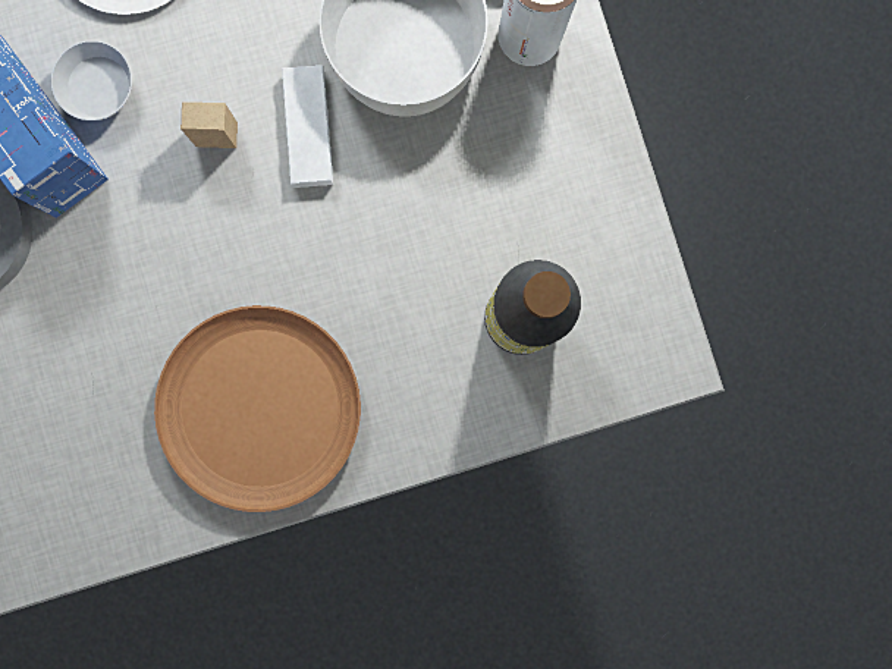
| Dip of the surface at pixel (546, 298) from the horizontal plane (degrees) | 0 |
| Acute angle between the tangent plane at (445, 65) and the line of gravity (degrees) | 90 |
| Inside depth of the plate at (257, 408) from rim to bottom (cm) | 1.3 |
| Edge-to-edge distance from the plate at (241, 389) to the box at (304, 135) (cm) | 10.1 |
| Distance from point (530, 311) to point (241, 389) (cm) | 28.7 |
